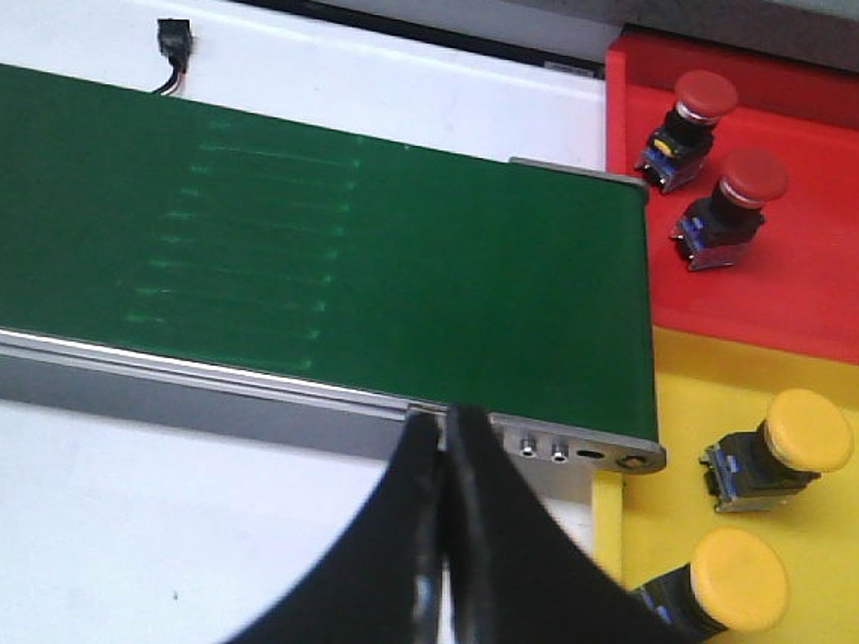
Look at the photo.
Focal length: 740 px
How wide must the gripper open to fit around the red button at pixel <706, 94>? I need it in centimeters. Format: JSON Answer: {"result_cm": 3.4}
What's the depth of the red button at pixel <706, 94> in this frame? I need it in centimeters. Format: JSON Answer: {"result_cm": 44.4}
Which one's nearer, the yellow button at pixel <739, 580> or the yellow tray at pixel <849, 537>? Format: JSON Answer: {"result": "yellow button"}
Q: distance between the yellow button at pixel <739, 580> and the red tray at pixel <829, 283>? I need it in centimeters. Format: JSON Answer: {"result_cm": 25.2}
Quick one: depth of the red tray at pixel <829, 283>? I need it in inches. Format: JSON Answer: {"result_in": 18.4}
